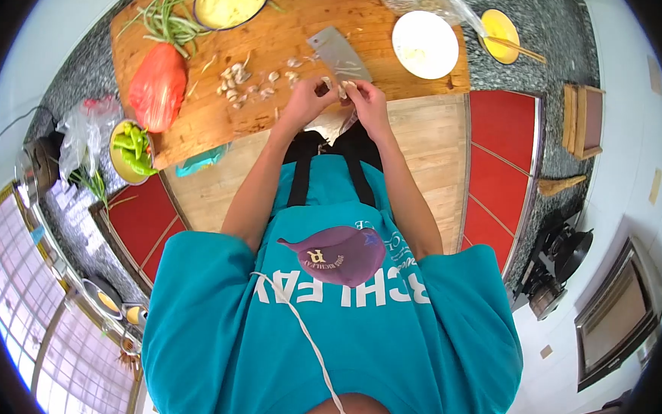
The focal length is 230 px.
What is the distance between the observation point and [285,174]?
48.4 centimetres

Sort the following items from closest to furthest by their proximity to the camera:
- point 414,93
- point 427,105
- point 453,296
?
point 453,296
point 414,93
point 427,105

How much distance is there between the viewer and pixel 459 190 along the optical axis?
4.899ft

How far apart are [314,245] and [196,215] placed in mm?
1510

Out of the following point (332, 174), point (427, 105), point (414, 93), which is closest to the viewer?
point (332, 174)

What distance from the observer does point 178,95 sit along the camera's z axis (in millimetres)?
397

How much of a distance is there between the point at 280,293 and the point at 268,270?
4.9 cm

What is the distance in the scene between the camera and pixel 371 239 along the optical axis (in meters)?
0.297

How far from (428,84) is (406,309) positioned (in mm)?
541

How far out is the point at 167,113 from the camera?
1.319 ft

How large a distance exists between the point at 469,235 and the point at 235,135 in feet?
5.651

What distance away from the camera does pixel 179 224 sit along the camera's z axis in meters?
1.350

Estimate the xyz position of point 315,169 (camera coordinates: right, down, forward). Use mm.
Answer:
(-32, -78, 476)

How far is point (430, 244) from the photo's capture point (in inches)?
14.93

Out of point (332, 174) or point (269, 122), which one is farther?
point (269, 122)

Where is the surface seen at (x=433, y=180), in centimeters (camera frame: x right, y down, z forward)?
(70.2, -18.0, 147.4)

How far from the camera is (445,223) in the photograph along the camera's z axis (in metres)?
1.607

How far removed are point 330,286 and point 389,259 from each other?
78 millimetres

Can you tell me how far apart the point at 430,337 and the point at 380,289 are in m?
0.081

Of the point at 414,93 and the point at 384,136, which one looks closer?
the point at 384,136

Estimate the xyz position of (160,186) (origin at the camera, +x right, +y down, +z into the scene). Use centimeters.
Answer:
(-111.8, -12.9, 121.5)

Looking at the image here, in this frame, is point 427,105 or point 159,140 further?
point 427,105

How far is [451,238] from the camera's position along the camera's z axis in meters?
1.659
